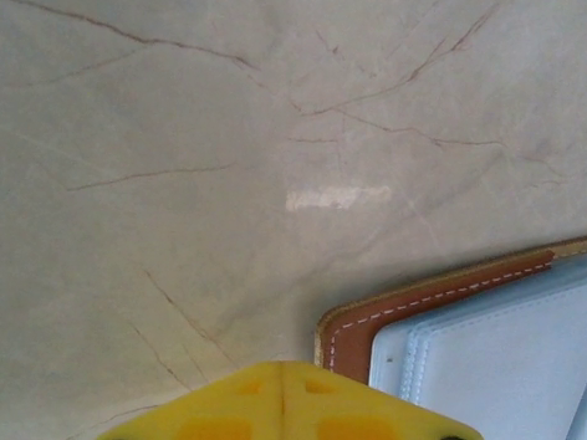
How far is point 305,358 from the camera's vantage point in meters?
0.105

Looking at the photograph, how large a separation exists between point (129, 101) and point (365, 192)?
0.142ft

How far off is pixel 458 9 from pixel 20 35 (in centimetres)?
6.4

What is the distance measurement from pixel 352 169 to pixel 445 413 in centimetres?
6.4

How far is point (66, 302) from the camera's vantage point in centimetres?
7.9

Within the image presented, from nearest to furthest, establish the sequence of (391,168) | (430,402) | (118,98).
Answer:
(118,98) → (391,168) → (430,402)

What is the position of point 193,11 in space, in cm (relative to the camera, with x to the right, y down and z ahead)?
(-1.3, -2.8, 6.4)

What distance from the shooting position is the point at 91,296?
8.0cm

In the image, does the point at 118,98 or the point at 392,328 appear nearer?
the point at 118,98

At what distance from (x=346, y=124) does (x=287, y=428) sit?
0.154 feet

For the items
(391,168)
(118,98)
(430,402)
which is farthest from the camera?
(430,402)

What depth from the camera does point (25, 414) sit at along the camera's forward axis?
0.087 metres

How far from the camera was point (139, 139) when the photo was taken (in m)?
0.070

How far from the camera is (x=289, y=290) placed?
94mm

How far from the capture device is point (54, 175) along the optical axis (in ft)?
0.224

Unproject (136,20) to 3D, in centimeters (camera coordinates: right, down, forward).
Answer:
(-2.1, -2.6, 6.2)

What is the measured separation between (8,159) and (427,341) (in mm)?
80

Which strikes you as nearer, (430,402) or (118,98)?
(118,98)

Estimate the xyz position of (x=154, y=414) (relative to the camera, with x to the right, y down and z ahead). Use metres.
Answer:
(-0.020, 0.028, 0.071)

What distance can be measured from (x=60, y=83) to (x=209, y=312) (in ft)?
0.154

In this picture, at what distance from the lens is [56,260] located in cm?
7.5

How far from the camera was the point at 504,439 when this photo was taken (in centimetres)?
12.8

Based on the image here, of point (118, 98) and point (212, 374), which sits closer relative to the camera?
point (118, 98)
